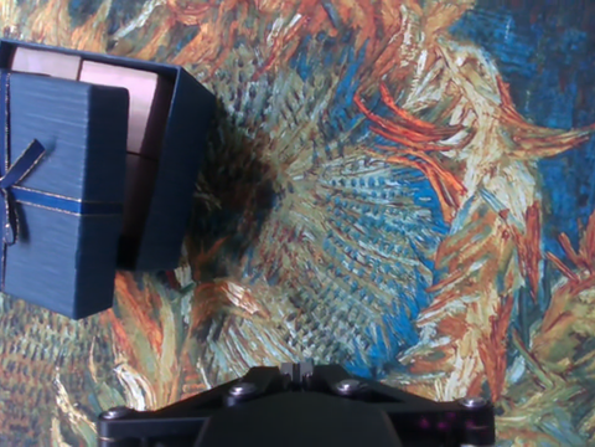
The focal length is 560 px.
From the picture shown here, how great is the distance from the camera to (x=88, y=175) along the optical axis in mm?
351

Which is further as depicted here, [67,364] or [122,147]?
[67,364]

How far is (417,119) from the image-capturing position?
1.407 ft

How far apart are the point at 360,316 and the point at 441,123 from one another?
0.523ft

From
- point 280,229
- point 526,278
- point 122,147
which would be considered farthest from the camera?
point 280,229

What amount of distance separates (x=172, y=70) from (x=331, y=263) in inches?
7.24

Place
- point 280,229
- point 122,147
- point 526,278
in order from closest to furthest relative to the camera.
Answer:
point 122,147 → point 526,278 → point 280,229

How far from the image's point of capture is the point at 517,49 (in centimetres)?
41.8

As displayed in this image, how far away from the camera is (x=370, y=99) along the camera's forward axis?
0.437m

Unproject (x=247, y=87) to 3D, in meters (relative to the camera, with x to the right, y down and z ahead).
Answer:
(-0.041, -0.111, 0.456)

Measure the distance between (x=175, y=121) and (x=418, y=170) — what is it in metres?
0.184

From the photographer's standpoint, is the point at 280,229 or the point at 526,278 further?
the point at 280,229

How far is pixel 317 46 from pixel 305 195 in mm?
120

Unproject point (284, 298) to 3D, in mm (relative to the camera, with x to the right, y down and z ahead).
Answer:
(-10, 59, 439)

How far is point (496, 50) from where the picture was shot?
16.57 inches

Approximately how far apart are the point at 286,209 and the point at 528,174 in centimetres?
18.3

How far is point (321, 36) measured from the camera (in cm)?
44.7

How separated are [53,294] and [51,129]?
0.353 ft

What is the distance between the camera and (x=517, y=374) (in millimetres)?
406

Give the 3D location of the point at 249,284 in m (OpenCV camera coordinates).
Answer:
(-0.038, 0.049, 0.445)

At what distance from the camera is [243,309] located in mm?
445

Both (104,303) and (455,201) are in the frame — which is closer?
(104,303)

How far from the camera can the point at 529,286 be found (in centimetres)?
40.7
